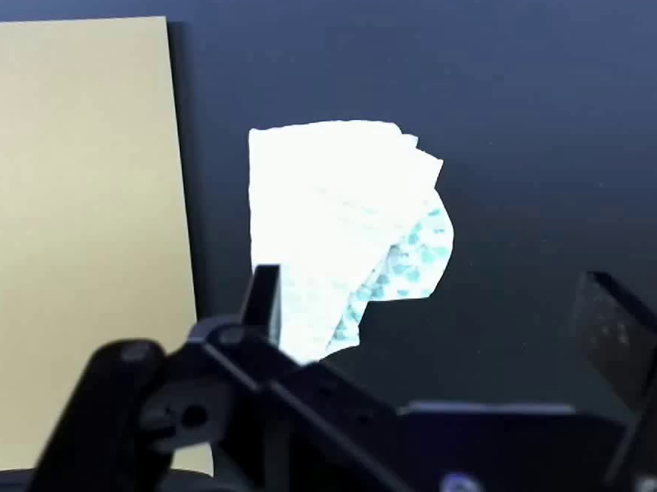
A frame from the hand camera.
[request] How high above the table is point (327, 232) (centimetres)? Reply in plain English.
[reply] Relative to the table, the height of point (327, 232) is 2.0 centimetres.
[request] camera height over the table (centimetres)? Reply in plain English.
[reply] The camera is 48.6 centimetres above the table.
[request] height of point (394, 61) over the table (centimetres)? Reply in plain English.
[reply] Point (394, 61) is 0.0 centimetres above the table.
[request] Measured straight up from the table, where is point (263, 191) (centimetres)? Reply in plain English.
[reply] Measured up from the table, point (263, 191) is at 1.7 centimetres.
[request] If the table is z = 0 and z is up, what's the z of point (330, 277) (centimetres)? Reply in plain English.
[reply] Point (330, 277) is 1.6 centimetres above the table.
